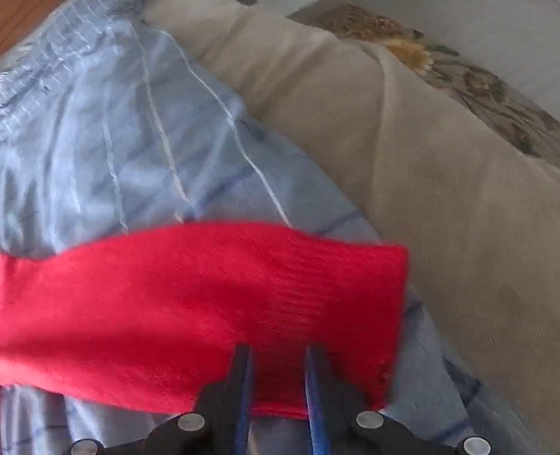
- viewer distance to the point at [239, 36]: 40.2 centimeters
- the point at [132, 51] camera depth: 45.3 centimeters
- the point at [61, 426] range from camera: 16.5 centimeters
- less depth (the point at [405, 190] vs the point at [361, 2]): the point at [405, 190]
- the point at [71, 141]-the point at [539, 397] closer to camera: the point at [539, 397]
